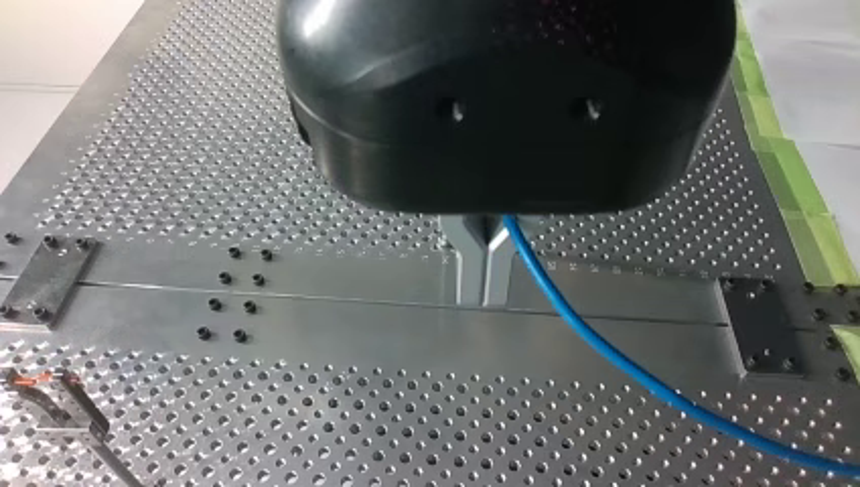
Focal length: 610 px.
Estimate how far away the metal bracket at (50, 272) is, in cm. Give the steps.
Physical span ≈ 9.6 cm
Edges: (20, 329), (68, 239)
Span in the image = √((68 - 20)² + (329 - 239)²) = 102 px
Distance = focal length × physical span / span in the image = 610 × 9.6 / 102 = 57.4 cm
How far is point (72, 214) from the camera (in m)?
0.61
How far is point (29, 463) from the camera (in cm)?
44.5
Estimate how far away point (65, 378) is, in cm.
30.8
